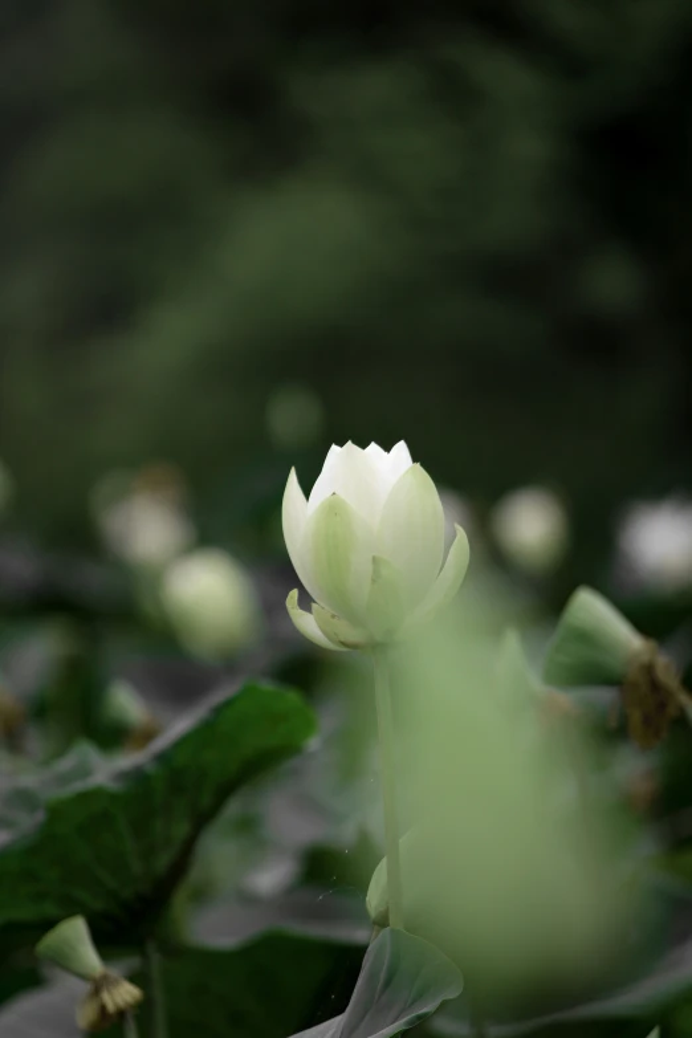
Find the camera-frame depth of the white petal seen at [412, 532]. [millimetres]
1019 millimetres
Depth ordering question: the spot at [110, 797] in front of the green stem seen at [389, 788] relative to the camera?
no
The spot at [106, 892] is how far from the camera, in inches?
49.0 inches
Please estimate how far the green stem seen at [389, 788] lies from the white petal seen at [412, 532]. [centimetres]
13.7 centimetres
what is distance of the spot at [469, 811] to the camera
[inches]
43.7 inches
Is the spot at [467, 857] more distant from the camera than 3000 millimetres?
no
